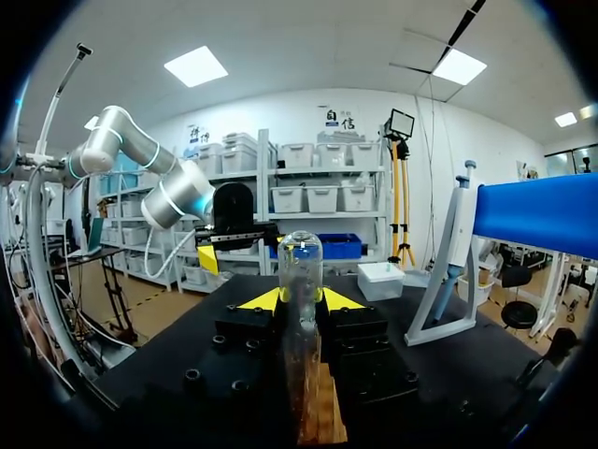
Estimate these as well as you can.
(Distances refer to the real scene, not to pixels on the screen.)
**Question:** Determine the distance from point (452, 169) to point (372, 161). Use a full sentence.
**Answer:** The distance from point (452, 169) to point (372, 161) is 150 centimeters.

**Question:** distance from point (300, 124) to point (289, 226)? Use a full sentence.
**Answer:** The estimated distance from point (289, 226) to point (300, 124) is 129 centimeters.

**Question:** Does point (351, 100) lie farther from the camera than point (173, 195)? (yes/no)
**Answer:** yes

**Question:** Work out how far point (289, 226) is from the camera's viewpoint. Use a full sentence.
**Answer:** Judging by eye, point (289, 226) is 237 centimeters from the camera.

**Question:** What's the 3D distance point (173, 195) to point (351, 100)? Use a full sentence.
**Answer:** The actual distance between point (173, 195) and point (351, 100) is close to 257 centimeters.

